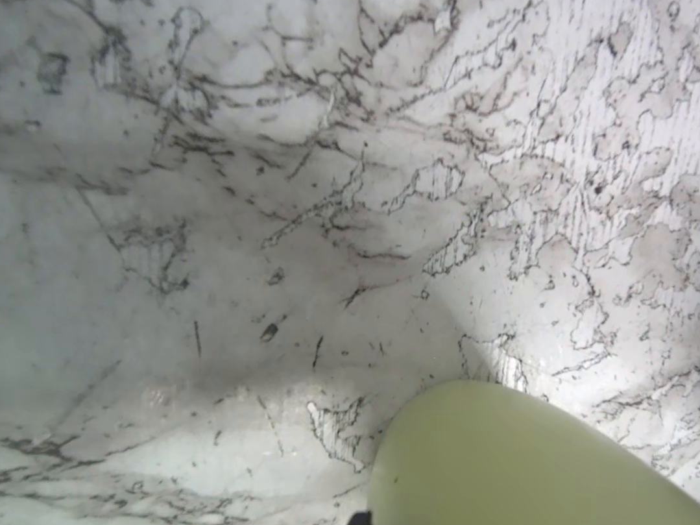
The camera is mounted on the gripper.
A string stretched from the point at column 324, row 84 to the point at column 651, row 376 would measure 17 cm.
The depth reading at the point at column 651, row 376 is 16 cm.
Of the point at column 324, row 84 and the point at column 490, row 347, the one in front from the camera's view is the point at column 324, row 84.
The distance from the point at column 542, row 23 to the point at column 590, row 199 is 6 cm.
